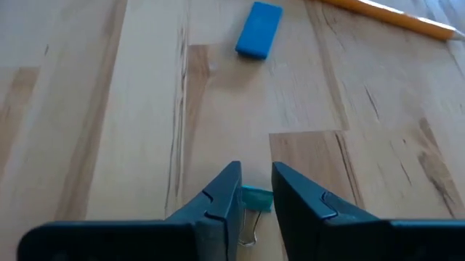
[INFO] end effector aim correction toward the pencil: 0.115 meters right; 0.062 meters up
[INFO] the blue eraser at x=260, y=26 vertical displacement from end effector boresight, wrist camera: 0.065 meters up
